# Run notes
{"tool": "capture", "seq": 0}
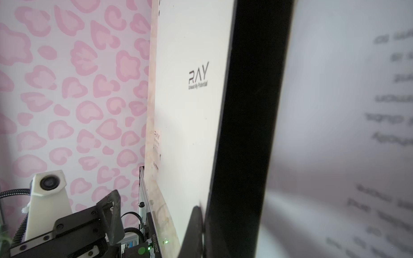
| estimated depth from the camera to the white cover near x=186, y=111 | 12 cm. |
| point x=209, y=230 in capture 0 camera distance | 7 cm. |
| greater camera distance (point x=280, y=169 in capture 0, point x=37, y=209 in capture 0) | Point x=37, y=209 in capture 0. |
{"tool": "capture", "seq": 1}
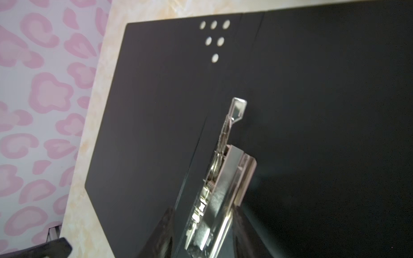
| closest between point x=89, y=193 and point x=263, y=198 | Point x=263, y=198. |
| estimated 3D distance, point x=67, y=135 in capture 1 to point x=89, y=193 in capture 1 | 21 cm. |
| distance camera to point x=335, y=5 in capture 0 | 6 cm. |
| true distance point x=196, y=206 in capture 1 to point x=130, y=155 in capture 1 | 13 cm. |
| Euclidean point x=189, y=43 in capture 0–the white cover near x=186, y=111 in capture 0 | 5 cm. |
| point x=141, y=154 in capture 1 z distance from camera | 19 cm. |
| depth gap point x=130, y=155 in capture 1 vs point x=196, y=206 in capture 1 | 8 cm. |
